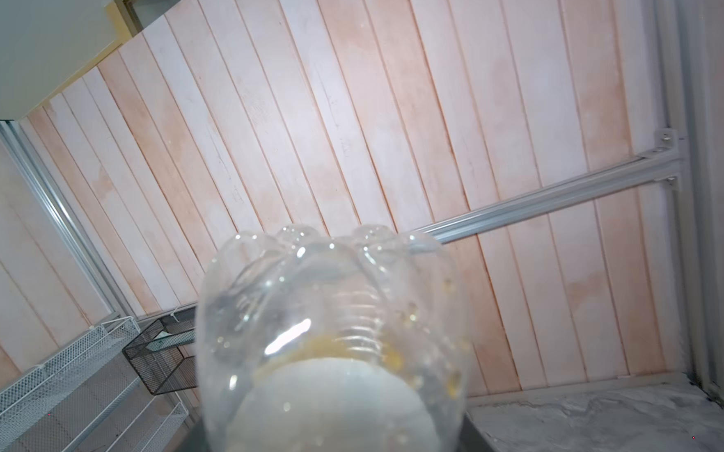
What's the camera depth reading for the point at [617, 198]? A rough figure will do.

roughly 20 inches

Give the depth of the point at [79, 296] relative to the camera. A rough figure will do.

roughly 24 inches

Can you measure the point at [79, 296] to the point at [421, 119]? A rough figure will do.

roughly 35 inches

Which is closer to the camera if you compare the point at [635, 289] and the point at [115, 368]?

the point at [635, 289]

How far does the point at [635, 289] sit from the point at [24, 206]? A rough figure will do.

roughly 50 inches

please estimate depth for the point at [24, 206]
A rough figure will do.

roughly 22 inches

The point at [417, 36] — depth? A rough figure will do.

roughly 18 inches

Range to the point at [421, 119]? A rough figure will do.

roughly 20 inches

